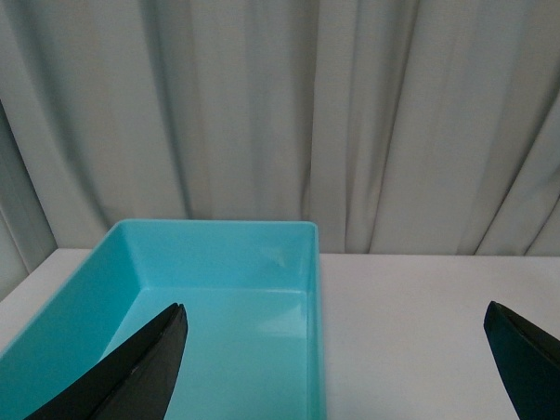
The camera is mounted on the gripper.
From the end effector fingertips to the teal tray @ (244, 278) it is 38.5 cm.
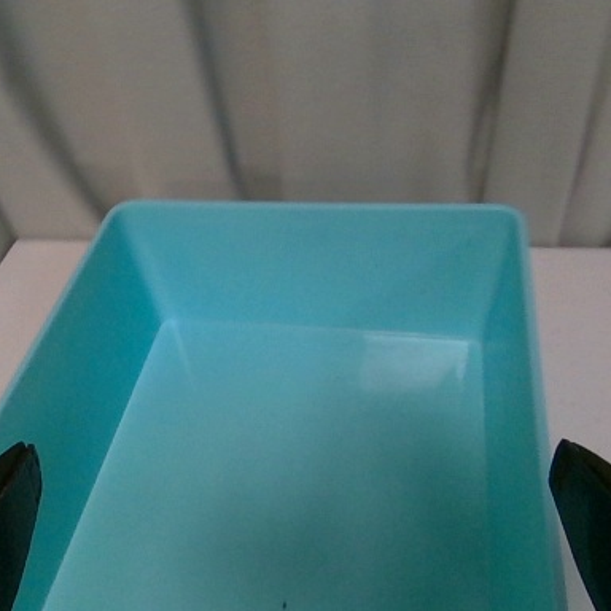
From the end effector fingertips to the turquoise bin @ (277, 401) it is 29.7 cm.
